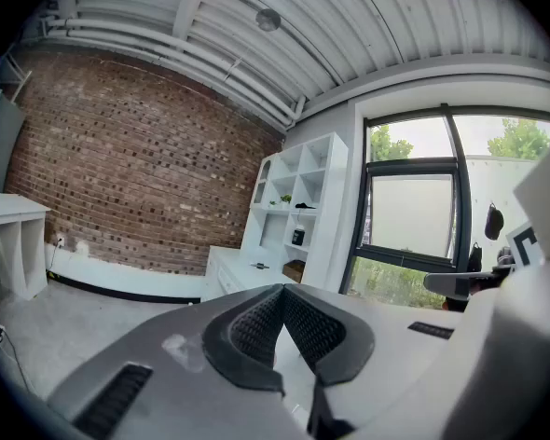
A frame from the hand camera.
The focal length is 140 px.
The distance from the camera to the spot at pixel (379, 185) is 1.192 meters.
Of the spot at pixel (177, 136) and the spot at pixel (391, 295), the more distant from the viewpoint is the spot at pixel (177, 136).
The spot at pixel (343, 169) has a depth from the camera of 1.007 meters.
